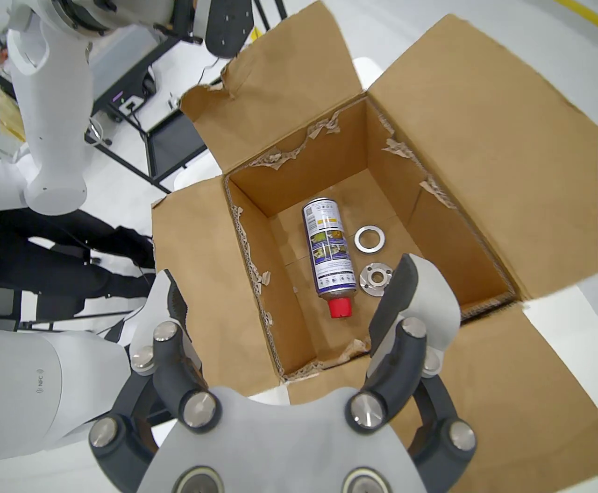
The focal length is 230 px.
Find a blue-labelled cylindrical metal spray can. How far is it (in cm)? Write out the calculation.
Pixel: (331, 251)
Opposite edges: (317, 198), (342, 317)
Size in the image = sqrt((342 - 317)^2 + (317 - 198)^2) = 122 px
Physical size ≈ 19.7 cm
Depth = focal length * physical size / size in the image = 230 * 19.7 / 122 = 37.1 cm
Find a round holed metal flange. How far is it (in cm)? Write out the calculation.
Pixel: (367, 284)
Opposite edges: (366, 294), (382, 263)
Size in the image = sqrt((382 - 366)^2 + (294 - 263)^2) = 35 px
Physical size ≈ 5.6 cm
Depth = focal length * physical size / size in the image = 230 * 5.6 / 35 = 36.8 cm
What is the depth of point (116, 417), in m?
0.06
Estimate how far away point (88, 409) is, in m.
0.39
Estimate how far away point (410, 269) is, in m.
0.09
